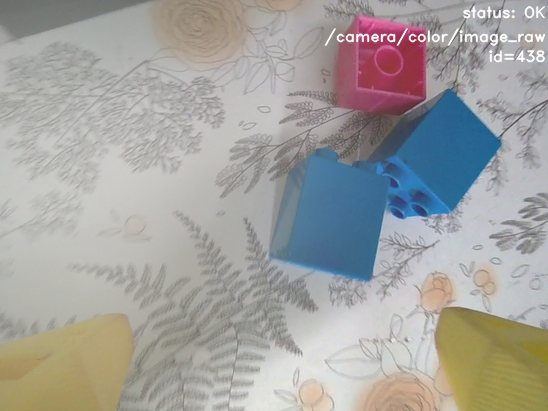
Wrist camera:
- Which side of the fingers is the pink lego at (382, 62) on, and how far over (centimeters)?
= 4.2 to the right
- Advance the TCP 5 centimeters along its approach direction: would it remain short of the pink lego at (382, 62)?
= yes
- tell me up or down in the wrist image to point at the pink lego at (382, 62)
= up
